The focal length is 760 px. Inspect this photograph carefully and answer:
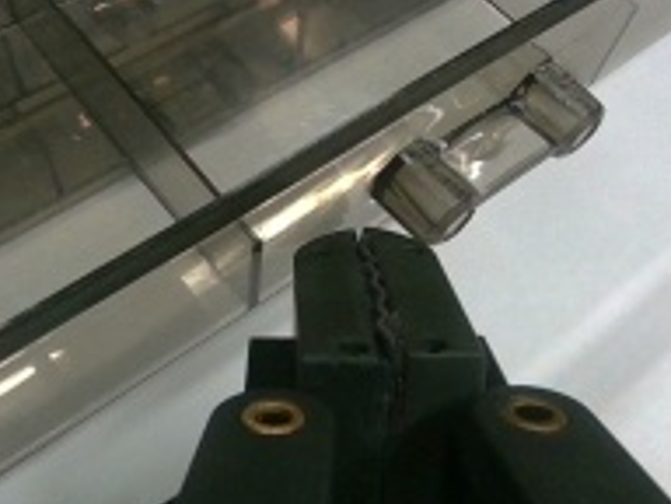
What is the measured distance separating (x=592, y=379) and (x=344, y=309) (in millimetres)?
110

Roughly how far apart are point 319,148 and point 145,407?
0.109 metres

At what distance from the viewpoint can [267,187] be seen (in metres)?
0.068

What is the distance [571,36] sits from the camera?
106 mm

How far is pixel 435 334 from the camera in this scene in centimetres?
8.1

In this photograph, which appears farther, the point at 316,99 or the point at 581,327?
the point at 316,99

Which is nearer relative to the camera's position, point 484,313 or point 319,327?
point 319,327

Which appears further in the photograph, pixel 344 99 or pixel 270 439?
pixel 344 99

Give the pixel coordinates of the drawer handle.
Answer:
[491, 152]

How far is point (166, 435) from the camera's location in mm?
160

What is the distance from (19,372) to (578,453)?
53mm

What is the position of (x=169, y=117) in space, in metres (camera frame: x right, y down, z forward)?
(-0.044, -0.035, 0.198)

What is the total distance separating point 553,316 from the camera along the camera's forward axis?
18.4 centimetres

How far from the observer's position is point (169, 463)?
0.514ft

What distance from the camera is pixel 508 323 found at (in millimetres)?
182

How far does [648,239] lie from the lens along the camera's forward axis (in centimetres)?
19.9

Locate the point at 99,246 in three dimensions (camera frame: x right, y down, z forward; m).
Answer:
(-0.058, -0.001, 0.183)

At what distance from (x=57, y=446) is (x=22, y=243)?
0.174ft
